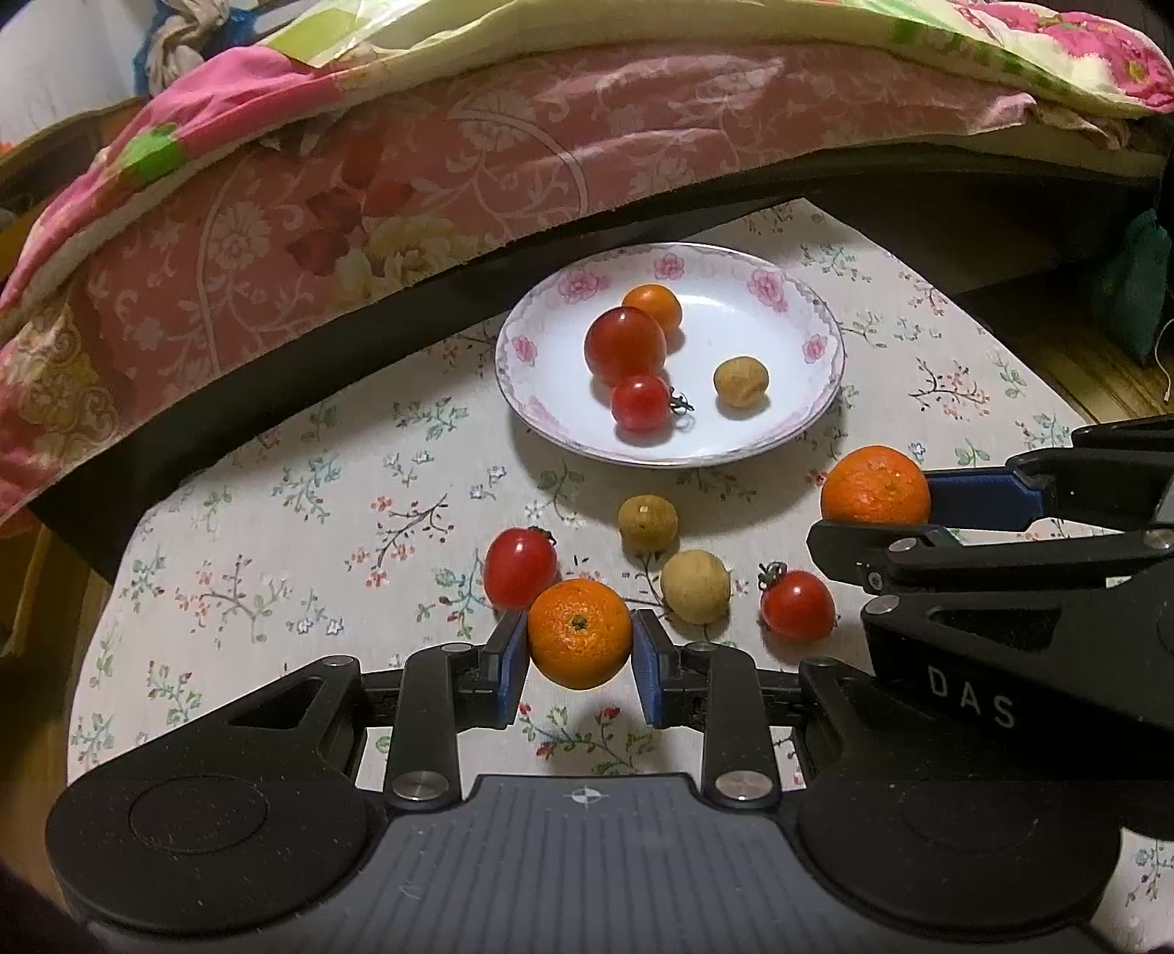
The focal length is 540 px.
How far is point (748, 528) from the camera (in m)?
0.238
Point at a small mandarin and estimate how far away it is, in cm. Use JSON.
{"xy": [579, 632], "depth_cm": 13.9}
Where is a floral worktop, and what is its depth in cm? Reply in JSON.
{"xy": [308, 514], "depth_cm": 27.8}
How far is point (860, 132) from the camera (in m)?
0.312
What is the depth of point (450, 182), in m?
0.270
